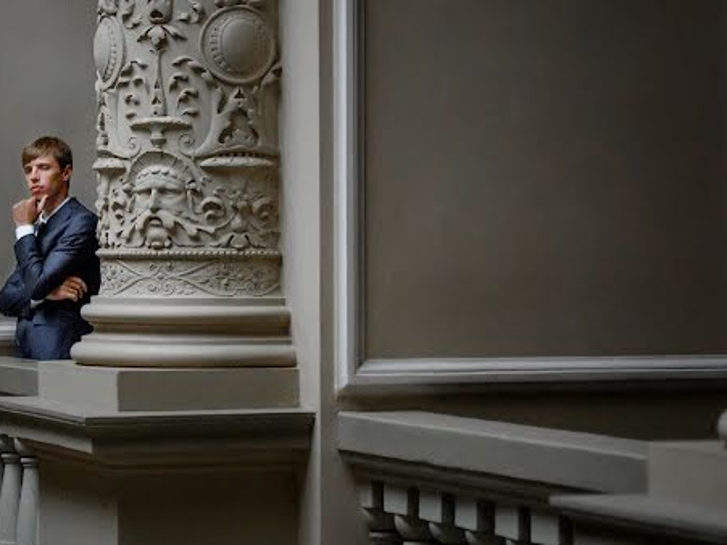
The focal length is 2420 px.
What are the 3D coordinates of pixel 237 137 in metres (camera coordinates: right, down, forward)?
(-0.35, -0.37, 6.69)

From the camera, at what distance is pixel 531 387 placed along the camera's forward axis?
6807mm

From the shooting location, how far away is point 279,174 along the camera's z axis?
676cm

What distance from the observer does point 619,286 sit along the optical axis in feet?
23.1

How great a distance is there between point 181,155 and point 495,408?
1.13 m

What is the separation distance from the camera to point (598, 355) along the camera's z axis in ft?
23.0

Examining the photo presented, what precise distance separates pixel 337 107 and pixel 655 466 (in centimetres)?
244

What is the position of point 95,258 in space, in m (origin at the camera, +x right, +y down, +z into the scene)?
(-1.00, -0.05, 9.05)

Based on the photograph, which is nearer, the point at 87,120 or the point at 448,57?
the point at 448,57

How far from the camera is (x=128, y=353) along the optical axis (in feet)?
21.8

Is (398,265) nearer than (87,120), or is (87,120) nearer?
(398,265)

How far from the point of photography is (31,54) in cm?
948

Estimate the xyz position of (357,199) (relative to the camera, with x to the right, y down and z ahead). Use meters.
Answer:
(-0.02, -0.20, 6.62)

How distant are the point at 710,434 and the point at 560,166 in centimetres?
94

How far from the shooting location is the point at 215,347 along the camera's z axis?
663cm

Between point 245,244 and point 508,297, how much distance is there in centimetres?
77

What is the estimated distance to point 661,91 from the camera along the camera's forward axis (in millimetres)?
7110

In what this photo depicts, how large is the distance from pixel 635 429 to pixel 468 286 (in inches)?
26.6

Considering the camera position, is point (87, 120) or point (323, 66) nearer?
point (323, 66)

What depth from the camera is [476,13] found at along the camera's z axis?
6787mm

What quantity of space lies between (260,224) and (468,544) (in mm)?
1126
